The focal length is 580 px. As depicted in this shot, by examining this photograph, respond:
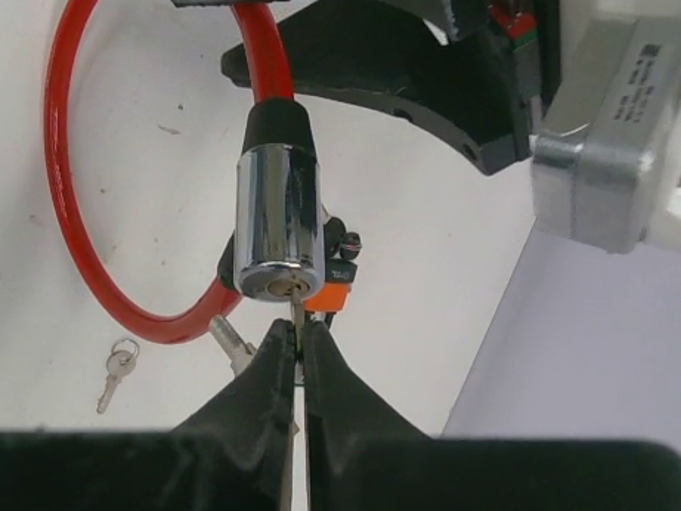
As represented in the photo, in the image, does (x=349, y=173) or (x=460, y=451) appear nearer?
(x=460, y=451)

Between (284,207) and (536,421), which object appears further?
(536,421)

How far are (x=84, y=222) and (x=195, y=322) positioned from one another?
0.460ft

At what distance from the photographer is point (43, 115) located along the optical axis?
0.304m

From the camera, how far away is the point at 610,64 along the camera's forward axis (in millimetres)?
130

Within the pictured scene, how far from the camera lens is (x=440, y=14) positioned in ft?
0.496

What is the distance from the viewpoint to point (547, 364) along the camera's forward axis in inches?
26.05

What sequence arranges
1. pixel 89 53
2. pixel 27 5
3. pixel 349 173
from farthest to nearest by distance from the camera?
pixel 349 173
pixel 89 53
pixel 27 5

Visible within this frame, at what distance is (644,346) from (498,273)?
0.543ft

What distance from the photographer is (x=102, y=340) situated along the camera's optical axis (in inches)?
14.07

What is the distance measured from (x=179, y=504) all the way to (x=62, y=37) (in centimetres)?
31.6

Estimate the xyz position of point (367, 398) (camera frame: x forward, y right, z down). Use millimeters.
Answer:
(94, 4, 23)

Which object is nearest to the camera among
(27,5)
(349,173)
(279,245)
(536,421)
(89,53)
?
(279,245)

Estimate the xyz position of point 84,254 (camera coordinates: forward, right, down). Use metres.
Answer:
(0.307, -0.141, 0.000)

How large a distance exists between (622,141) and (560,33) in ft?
0.166

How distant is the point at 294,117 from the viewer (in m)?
0.173

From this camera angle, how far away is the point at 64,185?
0.307 m

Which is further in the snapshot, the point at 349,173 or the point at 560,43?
the point at 349,173

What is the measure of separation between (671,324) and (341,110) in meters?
0.414

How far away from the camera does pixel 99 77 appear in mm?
322

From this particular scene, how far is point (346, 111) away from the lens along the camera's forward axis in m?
0.460

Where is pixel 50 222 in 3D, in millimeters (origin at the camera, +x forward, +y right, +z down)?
(321, -167, -19)

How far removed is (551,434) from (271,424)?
0.620 metres
